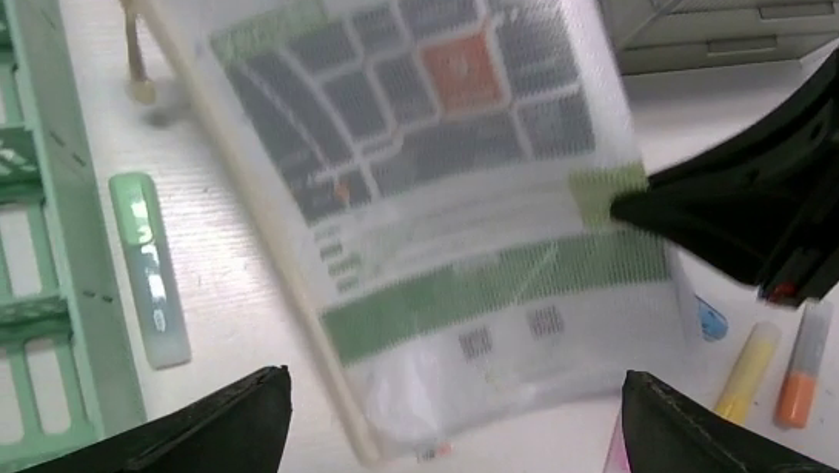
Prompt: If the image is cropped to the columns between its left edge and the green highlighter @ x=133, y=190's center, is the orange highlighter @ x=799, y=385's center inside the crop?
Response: No

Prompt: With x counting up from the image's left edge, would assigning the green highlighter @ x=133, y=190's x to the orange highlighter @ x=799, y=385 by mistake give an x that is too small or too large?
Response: Too small

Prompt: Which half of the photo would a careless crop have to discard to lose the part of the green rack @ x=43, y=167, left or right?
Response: Left

